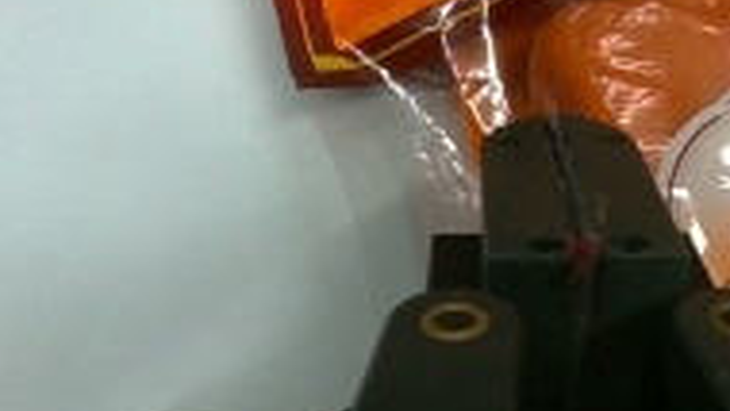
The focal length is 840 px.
Query: Under 200 millimetres from the camera, point (370, 332)?
A) Yes
B) No
Result: A
Query: From the camera's viewpoint, is point (693, 293) closer in than point (305, 259)?
A) No
B) Yes
Result: B
Query: How far does point (97, 270) lie from the point of view of this shot?
A) 70 millimetres
B) 225 millimetres
C) 125 millimetres
Result: C
Query: What is the depth value of point (144, 120)?
A) 134 millimetres
B) 283 millimetres
C) 64 millimetres
Result: A
Query: At what distance from the camera does point (374, 186) appear?
A) 123 millimetres
B) 67 millimetres
C) 226 millimetres
D) 414 millimetres
Result: A
